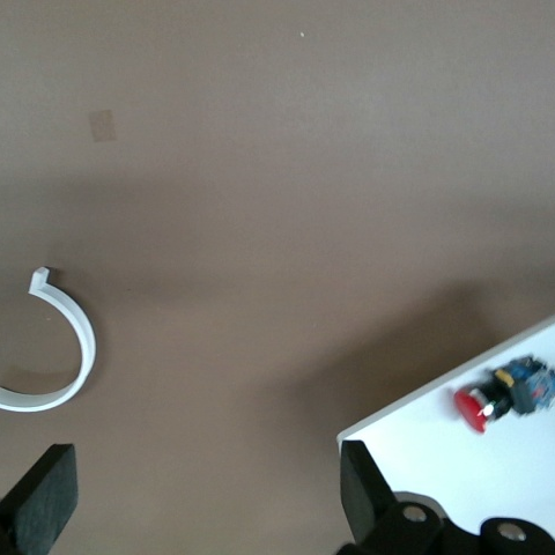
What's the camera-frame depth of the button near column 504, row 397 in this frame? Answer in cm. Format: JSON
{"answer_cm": 39.4}
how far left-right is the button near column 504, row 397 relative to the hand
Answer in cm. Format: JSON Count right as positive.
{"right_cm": 24.5}
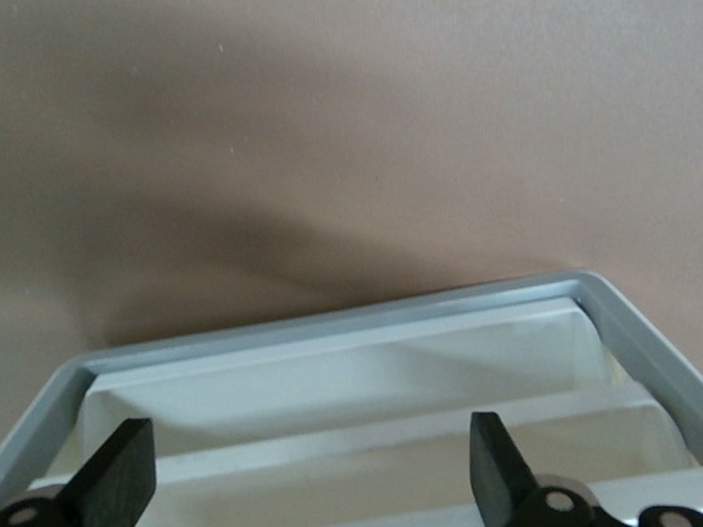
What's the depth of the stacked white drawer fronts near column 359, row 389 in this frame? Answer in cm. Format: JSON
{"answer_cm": 26.6}
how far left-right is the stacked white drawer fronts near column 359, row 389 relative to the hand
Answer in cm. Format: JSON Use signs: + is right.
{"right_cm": 1.5}
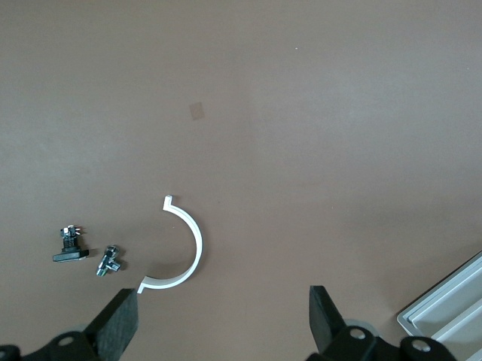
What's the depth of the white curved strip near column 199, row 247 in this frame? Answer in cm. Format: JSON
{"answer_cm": 54.7}
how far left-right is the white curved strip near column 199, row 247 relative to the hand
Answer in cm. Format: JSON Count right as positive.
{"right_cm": -7.3}
